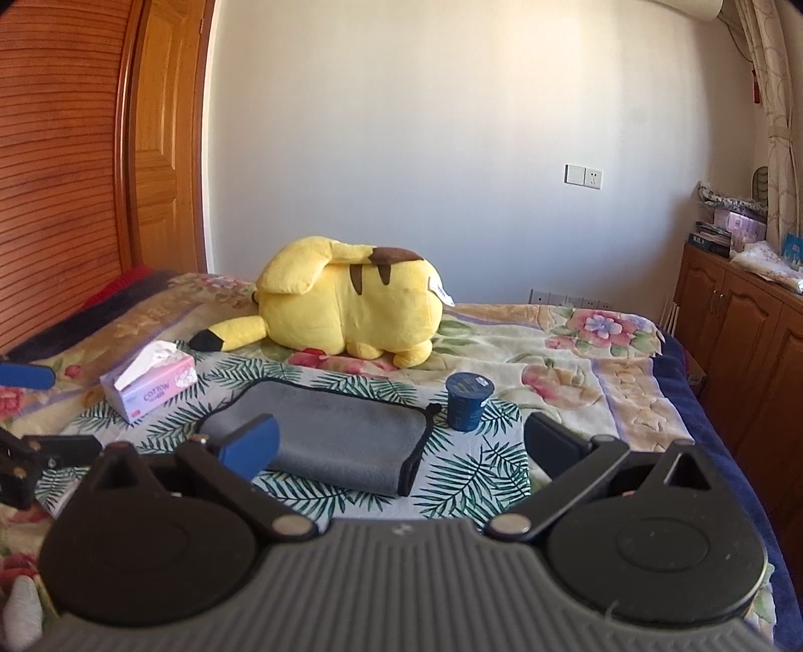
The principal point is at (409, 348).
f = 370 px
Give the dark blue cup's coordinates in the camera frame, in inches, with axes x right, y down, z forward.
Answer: (3.5, 3.3, 19.6)
